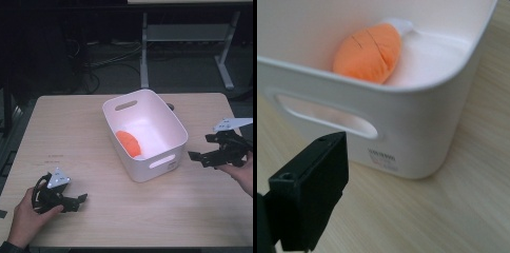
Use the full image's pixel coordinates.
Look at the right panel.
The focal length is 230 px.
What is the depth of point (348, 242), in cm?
21.3
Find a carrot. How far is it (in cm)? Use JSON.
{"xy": [369, 52], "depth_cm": 27.2}
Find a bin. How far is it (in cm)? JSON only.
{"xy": [414, 137], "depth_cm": 15.8}
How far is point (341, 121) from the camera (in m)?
0.278
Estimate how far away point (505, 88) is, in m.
0.305
